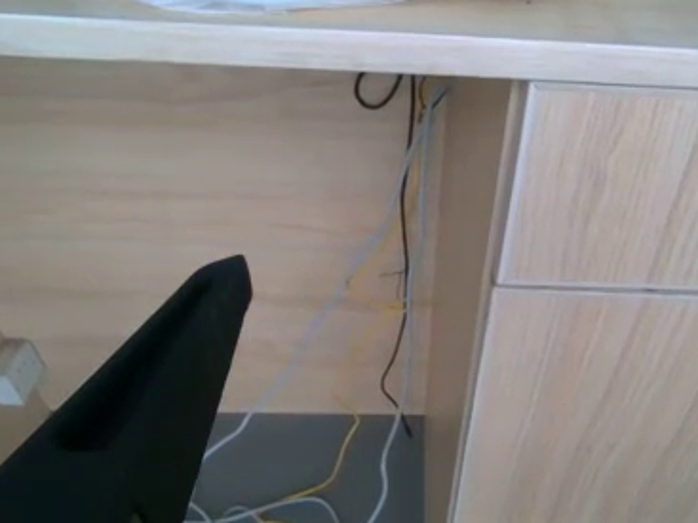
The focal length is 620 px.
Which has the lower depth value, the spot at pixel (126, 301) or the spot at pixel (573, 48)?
the spot at pixel (573, 48)

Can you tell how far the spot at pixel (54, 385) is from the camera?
125.1 cm

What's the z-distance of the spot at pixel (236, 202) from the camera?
94.5 cm

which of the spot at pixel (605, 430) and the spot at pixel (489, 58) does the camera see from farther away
the spot at pixel (605, 430)

